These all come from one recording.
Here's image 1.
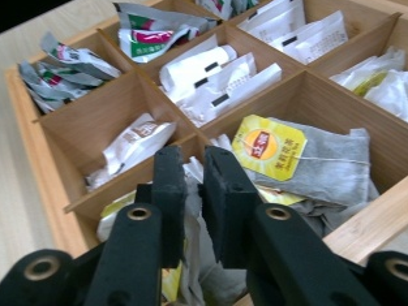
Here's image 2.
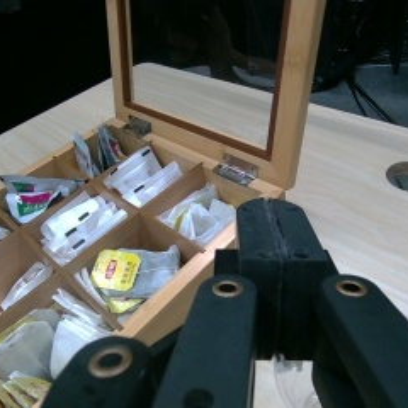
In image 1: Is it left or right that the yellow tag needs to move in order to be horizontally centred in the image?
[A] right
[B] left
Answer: B
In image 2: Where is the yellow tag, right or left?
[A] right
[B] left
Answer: B
